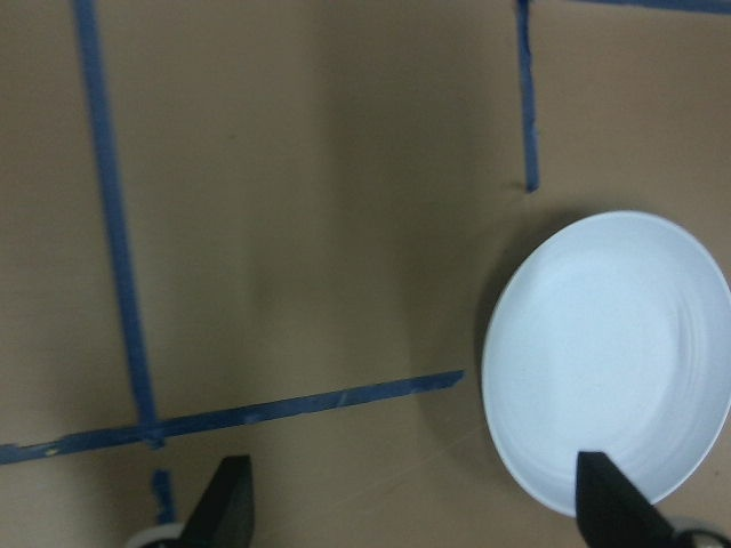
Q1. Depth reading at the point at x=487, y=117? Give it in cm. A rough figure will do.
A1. Roughly 32 cm

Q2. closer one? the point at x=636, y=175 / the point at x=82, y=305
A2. The point at x=82, y=305

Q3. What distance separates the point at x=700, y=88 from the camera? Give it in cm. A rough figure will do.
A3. Roughly 37 cm

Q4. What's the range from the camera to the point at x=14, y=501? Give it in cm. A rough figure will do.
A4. Roughly 26 cm

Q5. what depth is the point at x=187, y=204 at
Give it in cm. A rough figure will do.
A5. Roughly 28 cm

